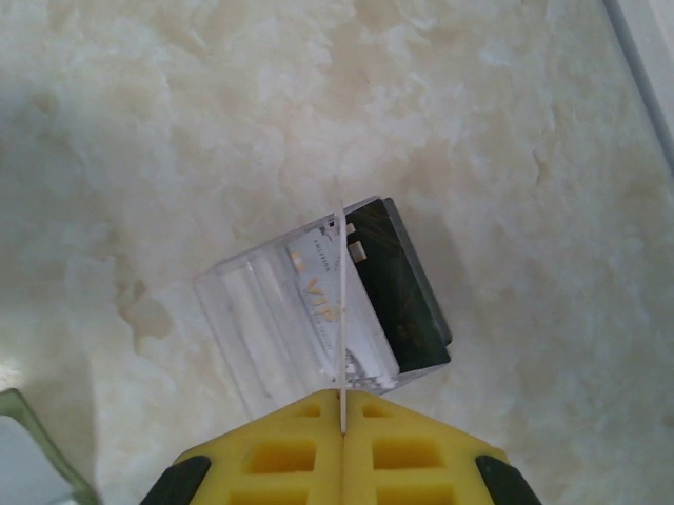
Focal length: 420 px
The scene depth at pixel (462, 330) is 300 mm.
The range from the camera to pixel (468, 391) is 295 mm.
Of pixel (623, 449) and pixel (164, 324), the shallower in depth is pixel (164, 324).
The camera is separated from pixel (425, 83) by 316 mm.
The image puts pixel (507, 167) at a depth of 322 mm.
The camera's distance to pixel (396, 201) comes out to 300 mm.
